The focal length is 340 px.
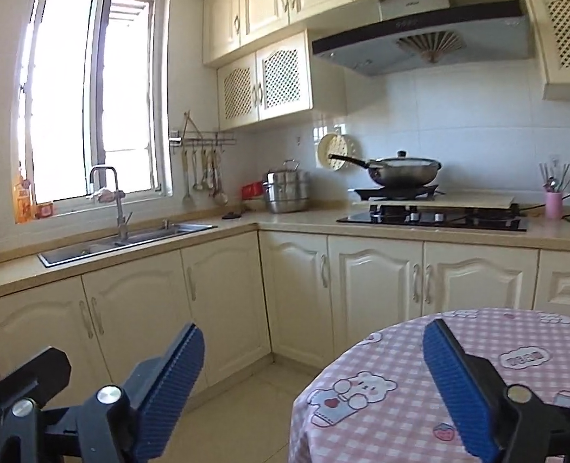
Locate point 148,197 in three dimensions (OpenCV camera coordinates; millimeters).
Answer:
(-799, -197, 1839)

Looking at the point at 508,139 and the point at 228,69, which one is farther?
the point at 228,69

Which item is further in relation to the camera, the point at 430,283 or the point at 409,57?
the point at 409,57

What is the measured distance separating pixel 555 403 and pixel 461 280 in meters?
0.76

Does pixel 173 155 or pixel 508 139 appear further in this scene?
pixel 173 155

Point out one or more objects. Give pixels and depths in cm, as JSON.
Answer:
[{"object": "round table", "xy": [409, 454], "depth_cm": 28.0}]

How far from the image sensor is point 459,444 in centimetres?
27.3

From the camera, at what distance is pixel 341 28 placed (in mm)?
1468

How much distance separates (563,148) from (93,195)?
216.9cm

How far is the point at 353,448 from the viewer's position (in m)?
0.31

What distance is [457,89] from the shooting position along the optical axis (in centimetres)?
136.2

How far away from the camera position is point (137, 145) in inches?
73.20

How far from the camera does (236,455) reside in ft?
3.48

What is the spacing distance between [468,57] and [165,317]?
175.4 cm

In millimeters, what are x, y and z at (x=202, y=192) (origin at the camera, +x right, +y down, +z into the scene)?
(-513, -238, 2021)

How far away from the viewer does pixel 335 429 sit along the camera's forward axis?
1.126 feet

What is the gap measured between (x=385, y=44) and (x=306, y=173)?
2.931 ft

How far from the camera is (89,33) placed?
4.766 ft
